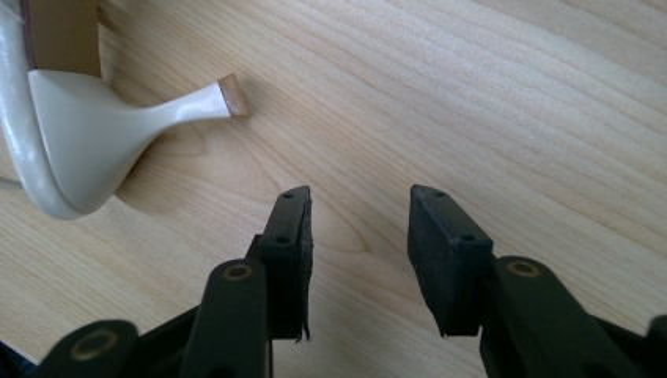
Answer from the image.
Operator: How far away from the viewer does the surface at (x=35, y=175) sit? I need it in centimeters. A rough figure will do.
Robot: Roughly 10 centimeters.
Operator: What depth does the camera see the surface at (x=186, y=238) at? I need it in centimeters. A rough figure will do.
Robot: Roughly 14 centimeters.
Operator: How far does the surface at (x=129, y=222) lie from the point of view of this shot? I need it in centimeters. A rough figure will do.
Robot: Roughly 14 centimeters.
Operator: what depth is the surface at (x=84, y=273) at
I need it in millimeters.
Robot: Roughly 143 millimeters.
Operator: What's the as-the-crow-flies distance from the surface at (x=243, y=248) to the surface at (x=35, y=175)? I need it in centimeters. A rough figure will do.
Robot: Roughly 7 centimeters.
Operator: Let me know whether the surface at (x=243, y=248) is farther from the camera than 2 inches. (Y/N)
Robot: Y.
